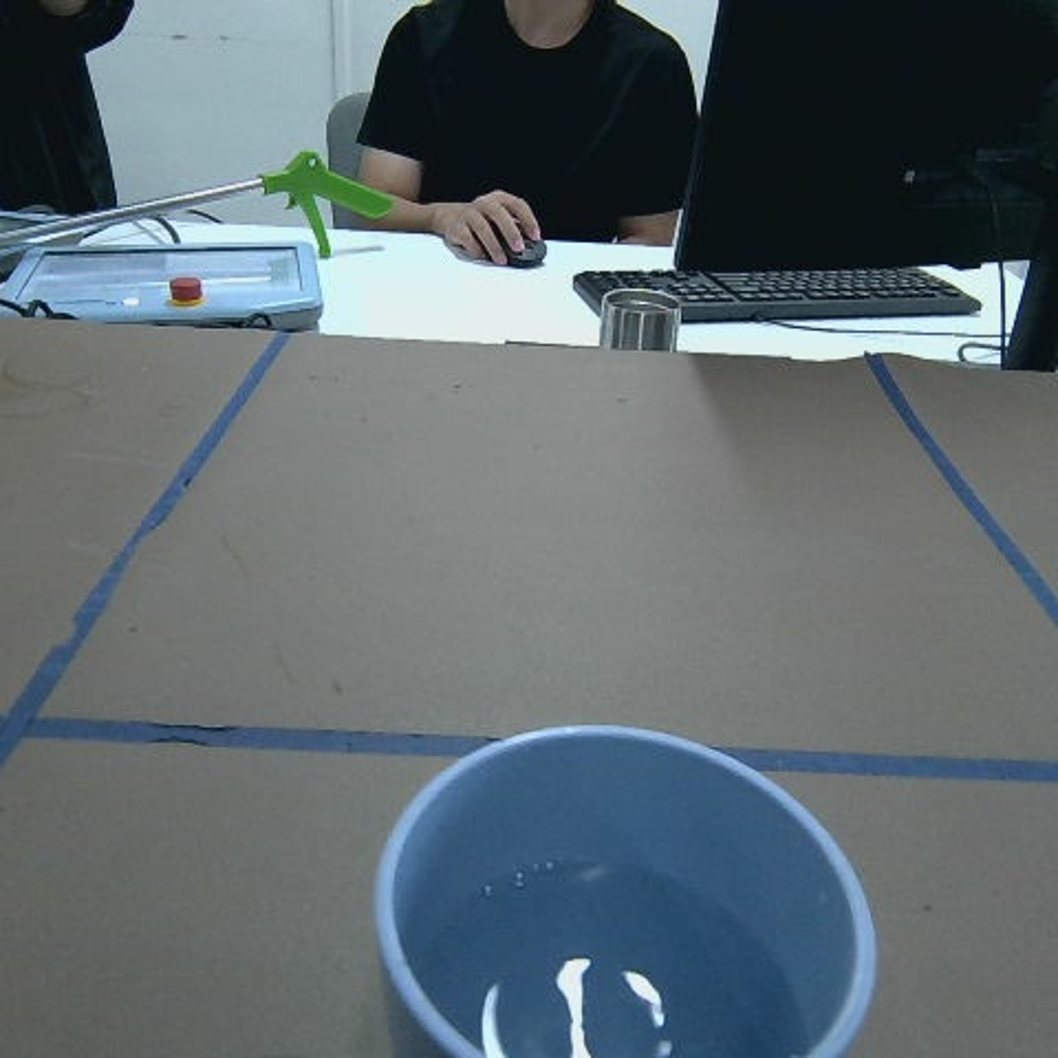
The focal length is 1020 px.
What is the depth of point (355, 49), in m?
2.338
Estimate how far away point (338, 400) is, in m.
0.597
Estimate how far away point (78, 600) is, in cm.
40.7
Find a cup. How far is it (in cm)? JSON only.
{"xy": [600, 891], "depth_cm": 20.8}
